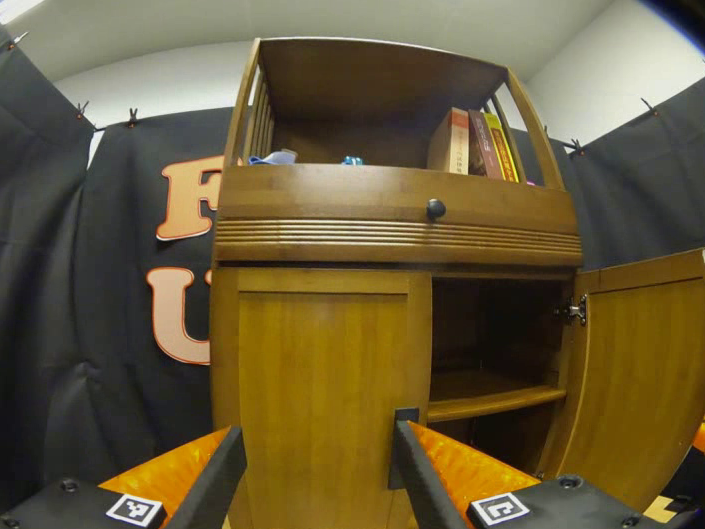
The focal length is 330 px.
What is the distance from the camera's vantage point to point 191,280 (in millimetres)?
905

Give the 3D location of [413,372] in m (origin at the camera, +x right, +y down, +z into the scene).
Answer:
(0.085, 0.164, 0.405)

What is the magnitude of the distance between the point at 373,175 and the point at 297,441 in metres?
0.431

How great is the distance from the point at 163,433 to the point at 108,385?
27.3 centimetres

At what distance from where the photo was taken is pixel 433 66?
66.1 centimetres

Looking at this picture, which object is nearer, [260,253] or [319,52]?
[260,253]

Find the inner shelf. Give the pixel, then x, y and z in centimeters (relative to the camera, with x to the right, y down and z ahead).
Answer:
(495, 397), at (25.2, 25.1, 46.5)

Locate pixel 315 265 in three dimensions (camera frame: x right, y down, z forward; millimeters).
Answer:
(-47, 1, 409)

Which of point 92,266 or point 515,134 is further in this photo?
point 515,134

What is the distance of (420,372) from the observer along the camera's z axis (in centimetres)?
40.6

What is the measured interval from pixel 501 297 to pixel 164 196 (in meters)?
1.093

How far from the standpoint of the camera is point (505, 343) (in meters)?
0.670

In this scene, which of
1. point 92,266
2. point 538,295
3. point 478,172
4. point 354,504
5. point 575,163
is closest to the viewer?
point 354,504

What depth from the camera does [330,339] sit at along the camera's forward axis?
39.5cm

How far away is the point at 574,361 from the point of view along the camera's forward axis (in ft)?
1.418

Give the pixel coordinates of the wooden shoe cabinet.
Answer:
[394, 220]

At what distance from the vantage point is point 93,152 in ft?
3.000

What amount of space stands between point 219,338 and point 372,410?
23.0cm

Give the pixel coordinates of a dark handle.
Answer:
(407,417)

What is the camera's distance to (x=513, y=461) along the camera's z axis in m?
0.533

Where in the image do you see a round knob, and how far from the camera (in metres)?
(436, 211), 0.425 metres
